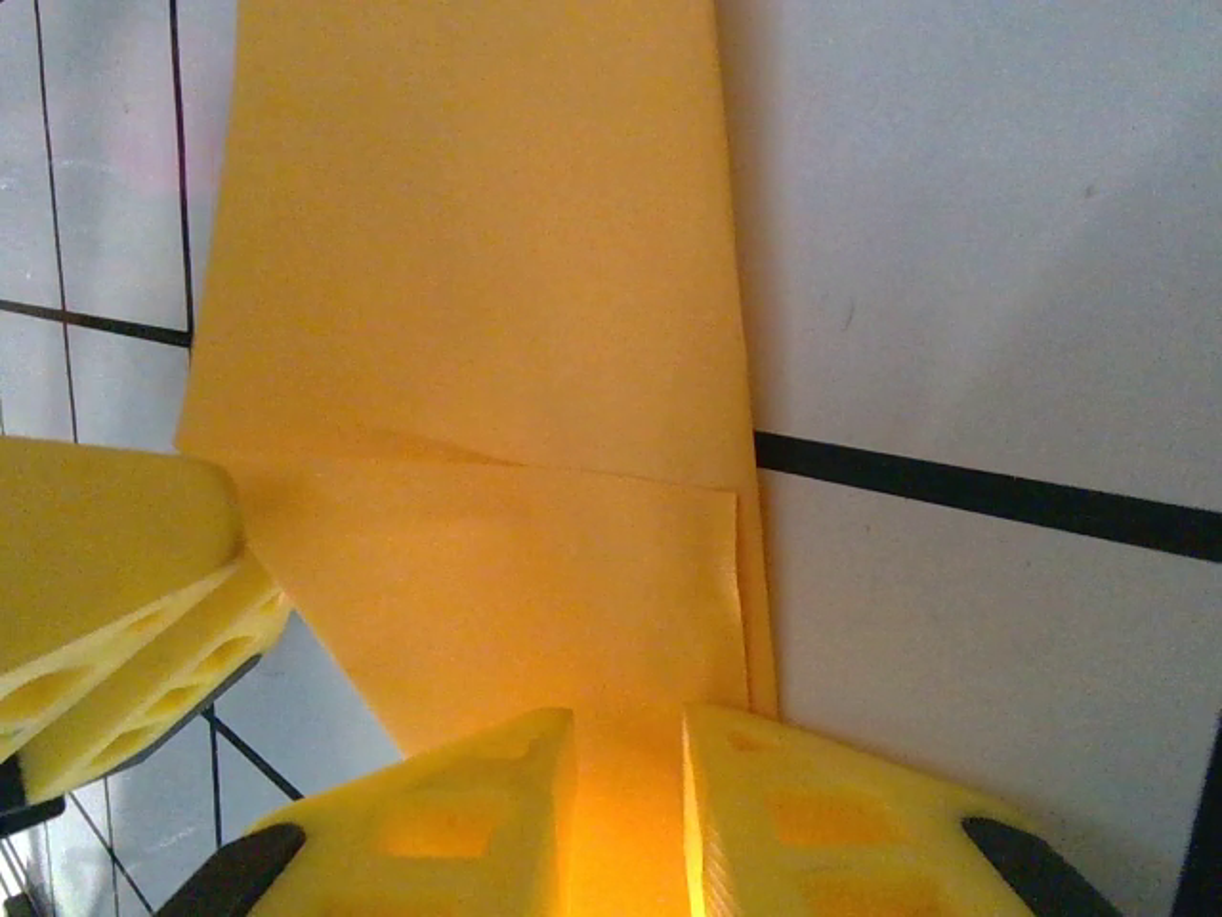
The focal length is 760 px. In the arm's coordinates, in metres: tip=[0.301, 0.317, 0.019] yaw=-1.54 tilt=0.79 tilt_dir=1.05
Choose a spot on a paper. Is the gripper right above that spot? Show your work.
Paper: at (478, 287)
Going straight down, the gripper lands at: (647, 734)
Offset right in the image ≈ -0.027 m
Offset up in the image ≈ 0.059 m
Image right, in the arm's axes = (cos(yaw), sin(yaw)) = (cos(-1.54), sin(-1.54)) = (0.031, -1.000)
Image up, in the arm's axes = (-sin(yaw), cos(yaw)) = (1.000, 0.031)
Move = offset right * image right + offset up * image up = -0.027 * (0.031, -1.000) + 0.059 * (1.000, 0.031) = (0.058, 0.029) m
Target = tip + move = (0.301, 0.317) + (0.058, 0.029) = (0.359, 0.346) m
Distance to move = sqrt(0.058^2 + 0.029^2) = 0.065 m
Lined up (within 0.02 m)? 0.065 >= 0.02, so no
